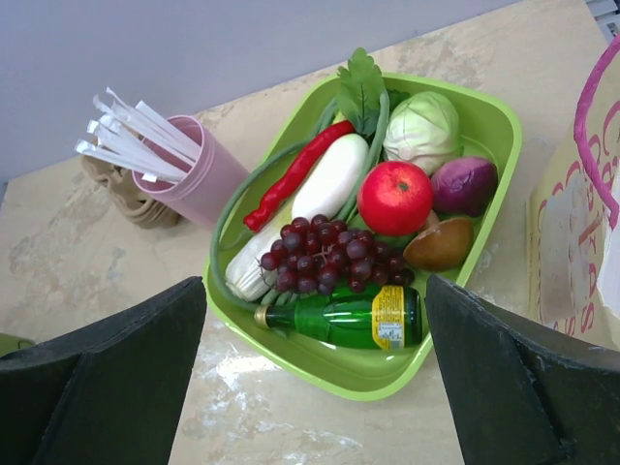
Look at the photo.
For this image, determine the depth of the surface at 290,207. 47.8 centimeters.
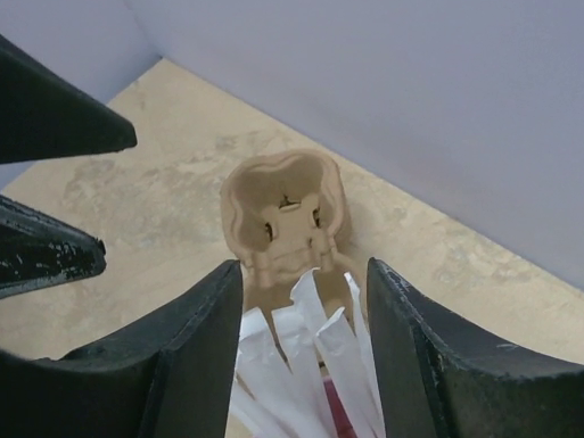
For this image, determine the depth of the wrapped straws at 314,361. 19.4 centimeters.
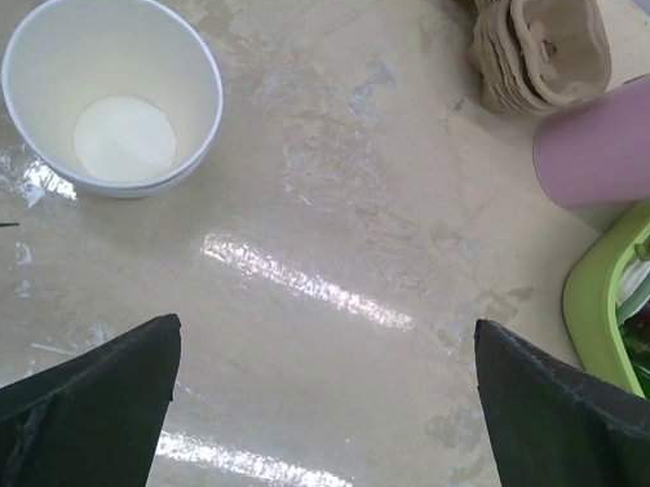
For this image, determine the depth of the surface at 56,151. 27.0 centimeters.
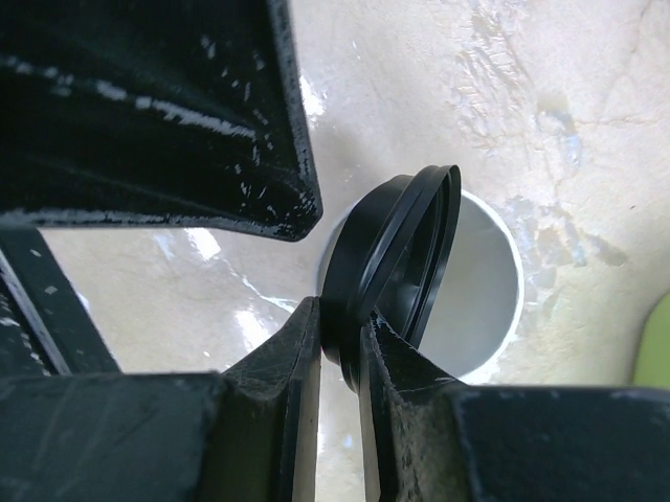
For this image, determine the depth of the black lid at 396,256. 12.1 centimeters.
